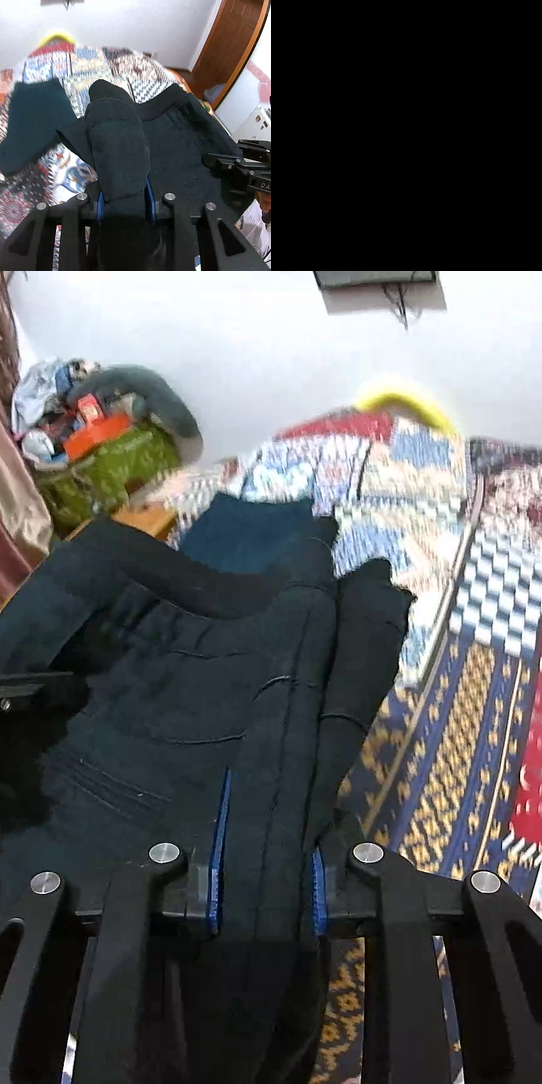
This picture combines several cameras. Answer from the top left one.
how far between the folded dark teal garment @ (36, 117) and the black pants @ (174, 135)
about 351 mm
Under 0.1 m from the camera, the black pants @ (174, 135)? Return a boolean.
false
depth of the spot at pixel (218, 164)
about 145 mm
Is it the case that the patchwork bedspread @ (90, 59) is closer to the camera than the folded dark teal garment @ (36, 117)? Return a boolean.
false
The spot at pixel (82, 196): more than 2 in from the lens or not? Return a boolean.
true
